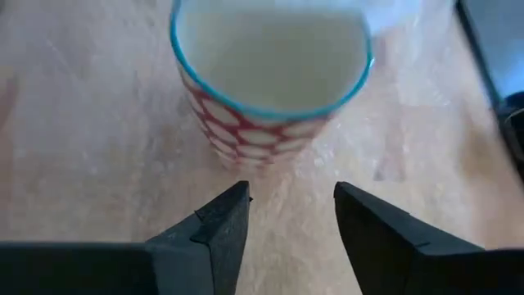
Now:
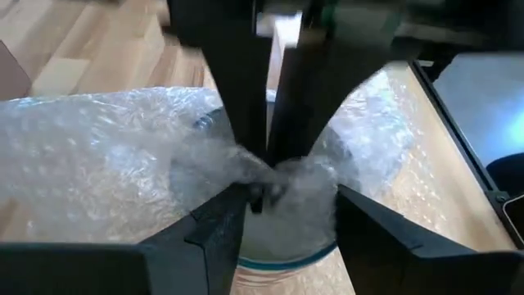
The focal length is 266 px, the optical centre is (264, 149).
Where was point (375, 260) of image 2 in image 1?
on the gripper
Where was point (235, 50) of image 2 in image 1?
out of view
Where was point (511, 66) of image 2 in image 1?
out of view
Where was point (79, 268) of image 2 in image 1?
on the gripper
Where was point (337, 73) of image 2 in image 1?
out of view
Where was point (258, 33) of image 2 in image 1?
out of view
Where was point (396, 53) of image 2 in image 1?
out of view
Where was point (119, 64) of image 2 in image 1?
out of view
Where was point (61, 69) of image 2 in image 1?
out of view
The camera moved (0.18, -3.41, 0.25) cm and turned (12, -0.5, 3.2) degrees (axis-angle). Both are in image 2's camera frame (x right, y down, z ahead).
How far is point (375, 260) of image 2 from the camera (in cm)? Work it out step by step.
In image 1: it moves with the camera, so can't triangulate
Depth by eye ≈ 7.1 cm
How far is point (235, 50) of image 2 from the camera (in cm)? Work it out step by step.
In image 1: out of view, so can't triangulate
Depth by eye ≈ 7.7 cm
